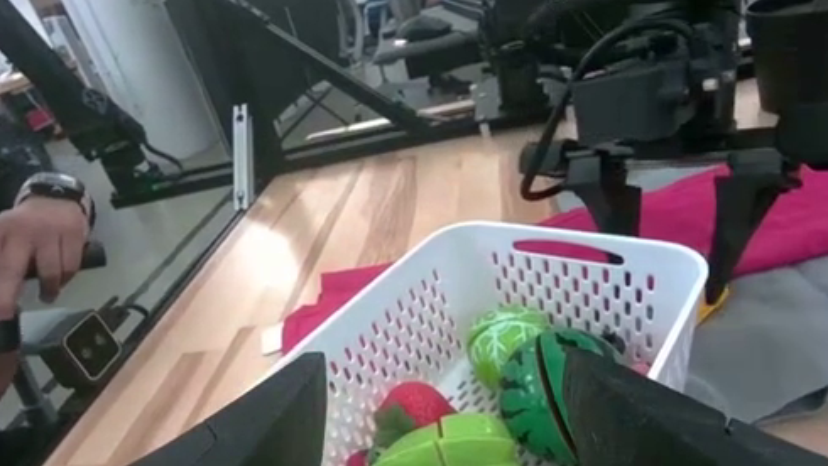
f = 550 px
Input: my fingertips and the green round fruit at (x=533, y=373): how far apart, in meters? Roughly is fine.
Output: Approximately 0.16 meters.
